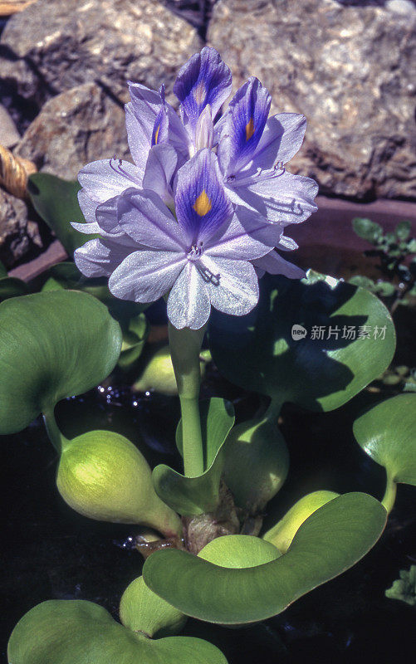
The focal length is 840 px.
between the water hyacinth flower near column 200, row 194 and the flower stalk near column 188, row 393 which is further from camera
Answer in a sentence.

Of the water hyacinth flower near column 200, row 194 and the flower stalk near column 188, row 393, the one farther from the camera is the flower stalk.

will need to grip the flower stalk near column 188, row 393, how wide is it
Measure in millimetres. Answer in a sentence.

For the flower stalk near column 188, row 393, the width is 8 millimetres.

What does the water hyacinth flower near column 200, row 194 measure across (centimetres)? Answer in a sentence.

The span of the water hyacinth flower near column 200, row 194 from edge to edge is 8.3 centimetres.

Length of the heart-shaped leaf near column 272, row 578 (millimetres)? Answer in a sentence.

The span of the heart-shaped leaf near column 272, row 578 along its longest direction is 75 millimetres.

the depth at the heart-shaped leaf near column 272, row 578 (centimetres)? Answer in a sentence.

Relative to the camera, the heart-shaped leaf near column 272, row 578 sits at a depth of 27.0 centimetres.

